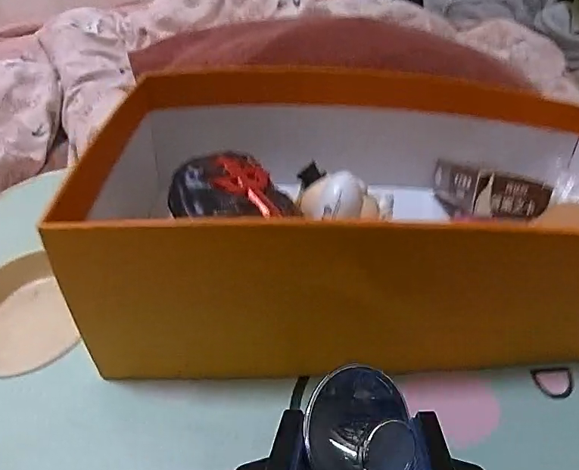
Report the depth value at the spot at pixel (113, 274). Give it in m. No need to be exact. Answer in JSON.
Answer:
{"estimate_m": 0.12}
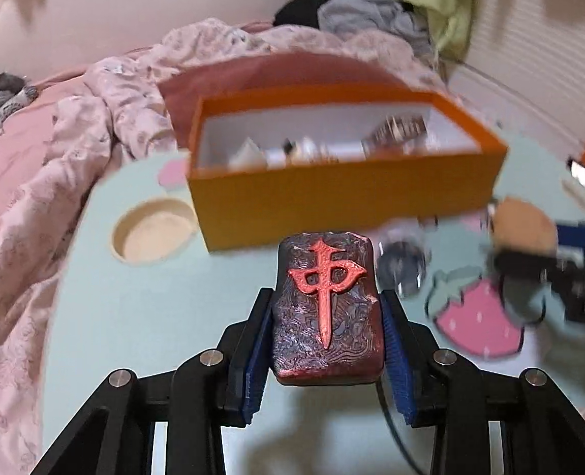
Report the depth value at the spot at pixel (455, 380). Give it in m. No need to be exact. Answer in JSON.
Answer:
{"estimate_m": 0.06}
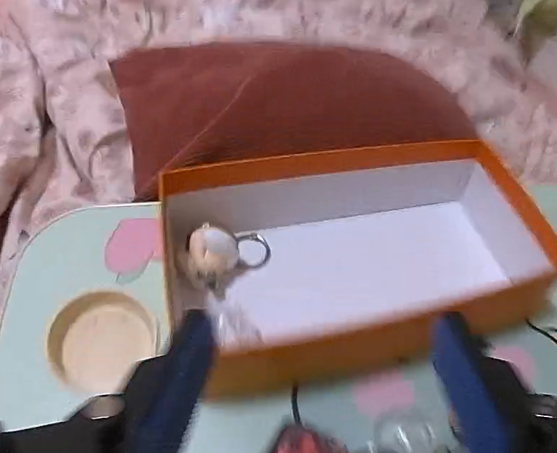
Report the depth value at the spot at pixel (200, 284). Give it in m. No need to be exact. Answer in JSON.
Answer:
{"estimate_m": 0.29}
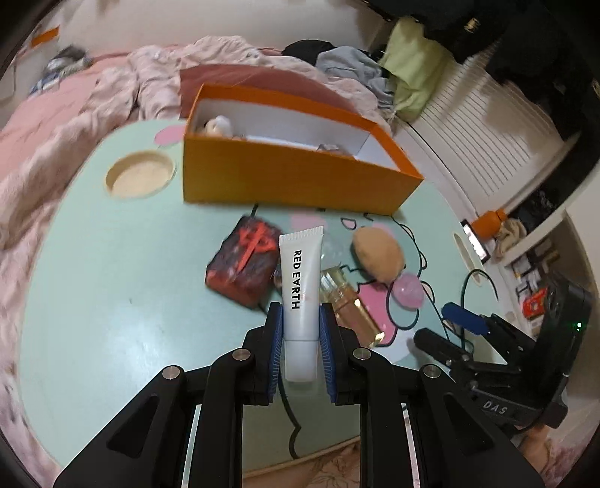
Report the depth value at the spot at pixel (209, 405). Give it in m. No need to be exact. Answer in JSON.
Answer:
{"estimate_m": 0.05}
